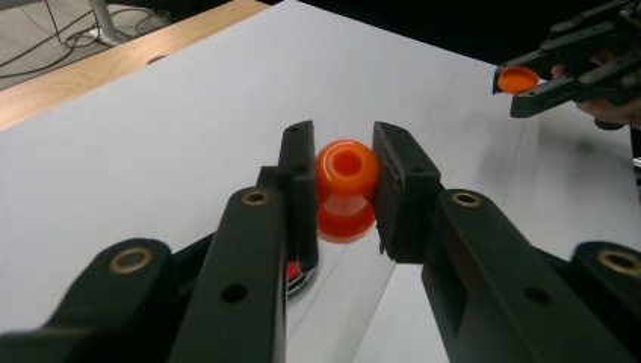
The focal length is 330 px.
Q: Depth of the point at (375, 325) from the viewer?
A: It's roughly 19.5 cm from the lens.
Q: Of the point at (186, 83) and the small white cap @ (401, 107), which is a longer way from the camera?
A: I can't find the small white cap in this picture.
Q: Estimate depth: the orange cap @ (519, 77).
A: Somewhere near 25.1 cm.
